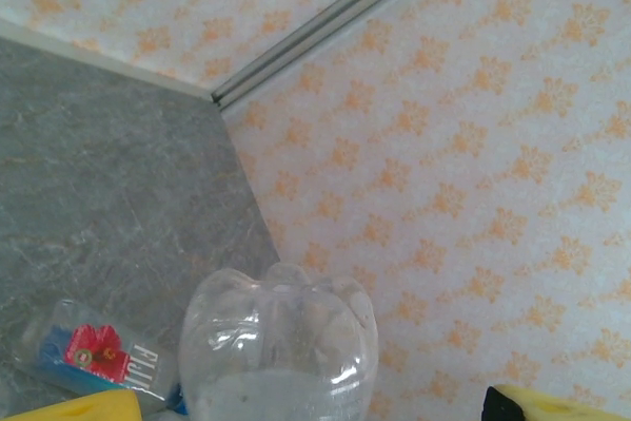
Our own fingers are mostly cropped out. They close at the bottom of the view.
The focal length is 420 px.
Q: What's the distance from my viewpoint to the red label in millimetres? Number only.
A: 312
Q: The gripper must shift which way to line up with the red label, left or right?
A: left
